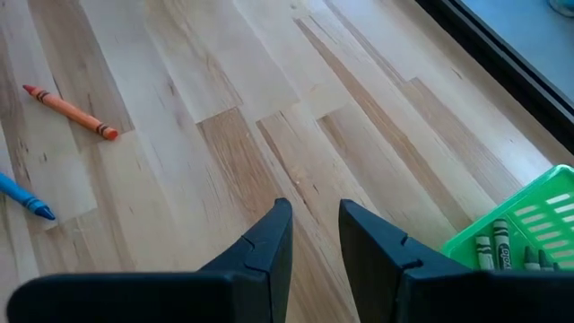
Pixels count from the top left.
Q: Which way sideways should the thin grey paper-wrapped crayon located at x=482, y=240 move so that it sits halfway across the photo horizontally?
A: left
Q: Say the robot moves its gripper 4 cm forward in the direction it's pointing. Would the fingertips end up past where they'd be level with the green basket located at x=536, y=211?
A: no
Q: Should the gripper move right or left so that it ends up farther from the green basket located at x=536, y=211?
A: left
